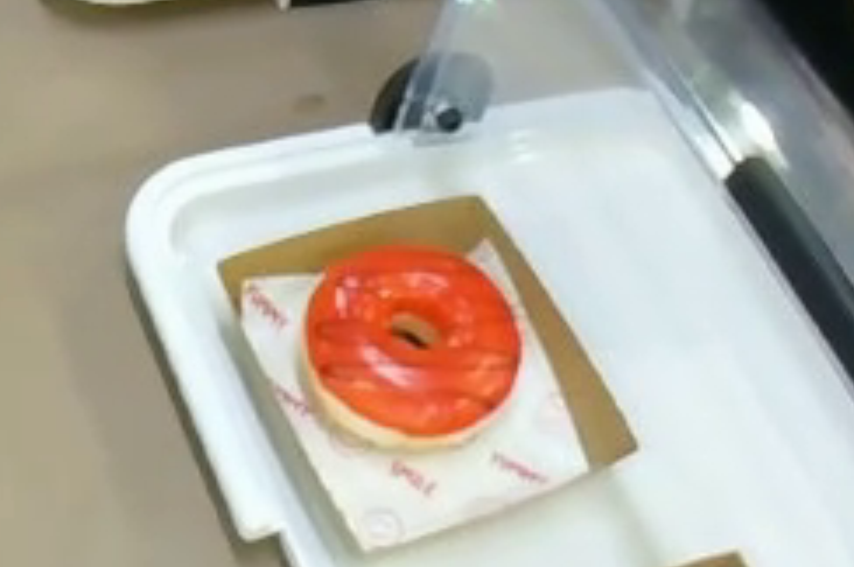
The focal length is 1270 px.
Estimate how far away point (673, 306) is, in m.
0.584
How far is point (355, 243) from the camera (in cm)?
53.8
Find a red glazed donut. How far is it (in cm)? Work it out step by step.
Location: (411, 351)
Edge pixels: (306, 346), (519, 346)
Span in the image = 519 − 306 = 213 px
Real span ≈ 8.7 cm
Distance = focal length × real span ÷ span in the image = 1270 × 8.7 ÷ 213 = 51.9 cm
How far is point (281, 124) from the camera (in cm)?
59.9
